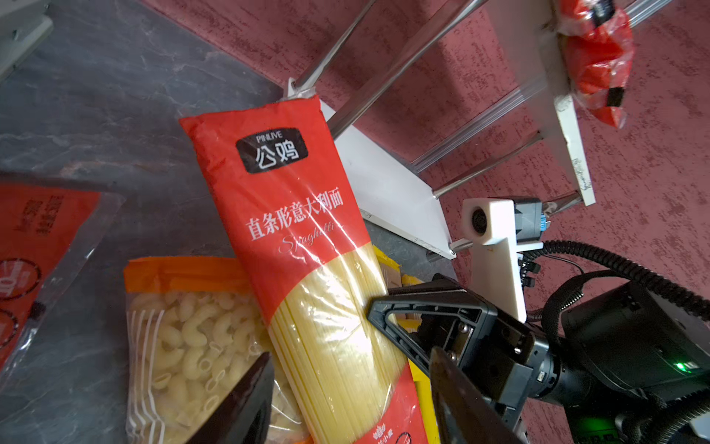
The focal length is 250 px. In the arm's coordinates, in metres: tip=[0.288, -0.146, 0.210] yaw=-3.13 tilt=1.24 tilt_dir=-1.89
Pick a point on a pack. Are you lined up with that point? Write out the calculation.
Pack: pixel (300, 230)
Where the gripper would land if lowered straight down: (219, 389)
Gap right in the image ≈ -0.007 m (measured parallel to the ground, though from here the point appears right of the landing spot)
Gap up in the image ≈ 0.073 m
Image right, in the arm's axes = (cos(yaw), sin(yaw)) = (cos(-3.13), sin(-3.13)) = (-1.000, -0.012)
Image up, in the arm's axes = (-sin(yaw), cos(yaw)) = (0.012, -1.000)
Move = gap right × image right + gap up × image up = -0.007 × (-1.000, -0.012) + 0.073 × (0.012, -1.000) = (0.008, -0.073) m
New position = tip + move = (0.288, -0.146) + (0.008, -0.073) = (0.296, -0.219) m
Distance to move = √(0.008² + (-0.073)²) = 0.073 m
Lined up (within 0.02 m)? 0.073 ≥ 0.02, so no
